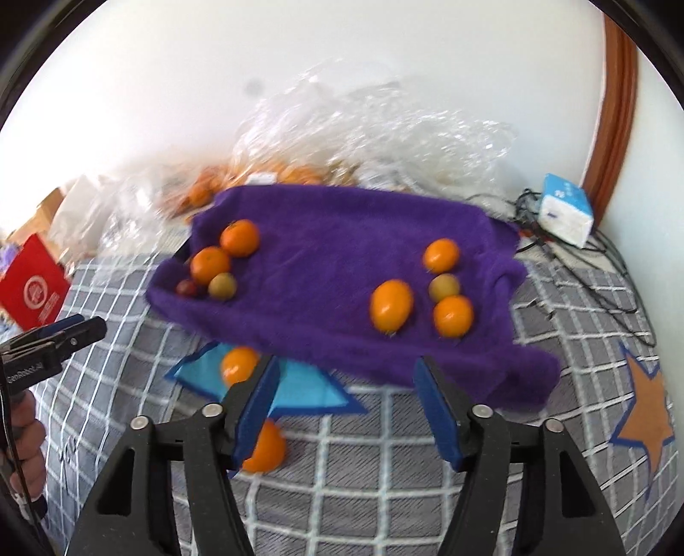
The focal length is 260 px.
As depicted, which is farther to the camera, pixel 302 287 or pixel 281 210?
pixel 281 210

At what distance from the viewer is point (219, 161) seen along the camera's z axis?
1.371 feet

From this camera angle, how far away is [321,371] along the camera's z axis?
0.194 m

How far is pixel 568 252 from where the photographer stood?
0.906 ft

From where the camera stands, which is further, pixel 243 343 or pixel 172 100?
pixel 172 100

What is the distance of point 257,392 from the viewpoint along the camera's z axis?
0.270 feet

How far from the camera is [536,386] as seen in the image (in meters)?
0.148

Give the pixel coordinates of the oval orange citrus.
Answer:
(391,306)

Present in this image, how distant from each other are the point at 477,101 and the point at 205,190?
1.567 feet

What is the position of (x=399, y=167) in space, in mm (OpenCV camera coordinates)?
(68, -163, 315)

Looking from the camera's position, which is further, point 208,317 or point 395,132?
point 395,132

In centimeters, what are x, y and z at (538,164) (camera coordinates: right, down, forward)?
(36.4, -24.1, 36.1)

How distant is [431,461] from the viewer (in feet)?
0.470

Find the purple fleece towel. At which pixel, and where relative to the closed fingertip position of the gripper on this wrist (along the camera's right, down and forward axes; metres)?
(334, 257), offset (-0.015, -0.071, 0.139)

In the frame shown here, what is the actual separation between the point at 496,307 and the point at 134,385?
33.2 cm

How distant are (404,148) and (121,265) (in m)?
0.444

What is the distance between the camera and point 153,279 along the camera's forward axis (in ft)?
0.699

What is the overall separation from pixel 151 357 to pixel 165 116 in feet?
1.558

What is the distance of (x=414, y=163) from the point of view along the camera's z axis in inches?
13.17
